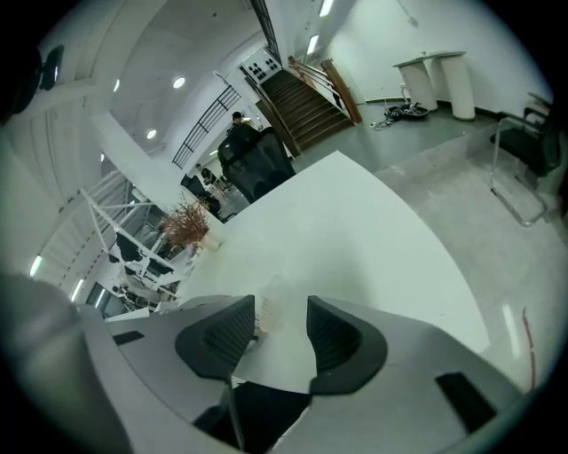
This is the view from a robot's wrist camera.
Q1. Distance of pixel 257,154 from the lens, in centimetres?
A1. 83.3 centimetres

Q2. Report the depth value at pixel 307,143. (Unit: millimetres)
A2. 2407 millimetres

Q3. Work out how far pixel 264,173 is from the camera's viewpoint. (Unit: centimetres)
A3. 91.2 centimetres

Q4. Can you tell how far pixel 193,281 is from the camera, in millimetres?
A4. 501 millimetres

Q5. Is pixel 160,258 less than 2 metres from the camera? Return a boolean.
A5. True

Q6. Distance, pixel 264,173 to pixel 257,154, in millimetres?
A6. 137 millimetres

